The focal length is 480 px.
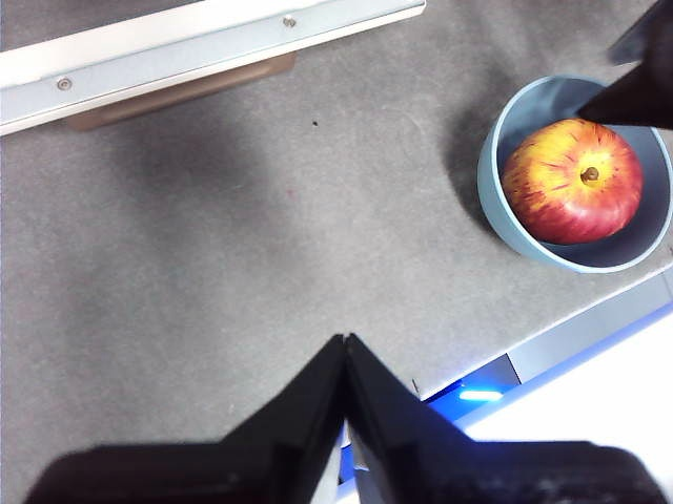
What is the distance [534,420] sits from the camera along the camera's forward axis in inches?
11.99

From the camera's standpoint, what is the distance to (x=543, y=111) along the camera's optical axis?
1.025 ft

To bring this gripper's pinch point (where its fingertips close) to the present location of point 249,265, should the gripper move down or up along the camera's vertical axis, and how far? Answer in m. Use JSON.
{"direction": "up", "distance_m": 0.022}

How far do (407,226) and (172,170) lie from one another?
0.149m

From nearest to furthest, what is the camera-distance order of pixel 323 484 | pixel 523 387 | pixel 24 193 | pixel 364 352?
1. pixel 323 484
2. pixel 364 352
3. pixel 24 193
4. pixel 523 387

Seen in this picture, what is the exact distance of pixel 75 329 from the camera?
0.260 meters

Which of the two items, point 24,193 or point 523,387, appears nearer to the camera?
point 24,193

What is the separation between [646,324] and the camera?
13.11 inches

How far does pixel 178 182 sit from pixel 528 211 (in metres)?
0.207

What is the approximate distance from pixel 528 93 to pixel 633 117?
0.196ft

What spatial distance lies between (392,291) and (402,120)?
4.63 inches

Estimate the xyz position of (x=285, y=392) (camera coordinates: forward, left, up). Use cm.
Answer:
(9.6, 1.2, -2.8)

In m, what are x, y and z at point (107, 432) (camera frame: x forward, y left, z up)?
(0.253, 0.125, -0.095)

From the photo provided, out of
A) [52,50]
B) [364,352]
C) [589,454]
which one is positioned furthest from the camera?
[52,50]

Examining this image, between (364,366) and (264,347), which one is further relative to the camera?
(264,347)

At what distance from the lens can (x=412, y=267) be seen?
306 mm

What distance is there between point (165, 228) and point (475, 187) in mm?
202

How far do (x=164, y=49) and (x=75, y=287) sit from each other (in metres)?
0.137

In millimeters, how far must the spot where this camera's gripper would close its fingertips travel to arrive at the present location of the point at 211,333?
169

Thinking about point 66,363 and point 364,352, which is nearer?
point 364,352

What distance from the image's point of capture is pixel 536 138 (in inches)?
11.07

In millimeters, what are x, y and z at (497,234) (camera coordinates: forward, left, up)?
(323, -104, 12)

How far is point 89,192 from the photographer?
274 mm

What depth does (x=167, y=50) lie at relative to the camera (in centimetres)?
25.3

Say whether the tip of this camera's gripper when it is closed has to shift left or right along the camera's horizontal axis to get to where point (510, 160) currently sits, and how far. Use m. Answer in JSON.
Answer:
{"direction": "right", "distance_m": 0.101}

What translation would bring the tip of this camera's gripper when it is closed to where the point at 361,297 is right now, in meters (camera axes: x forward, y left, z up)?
(0.172, -0.009, 0.002)

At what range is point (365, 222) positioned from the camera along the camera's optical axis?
1.001 ft
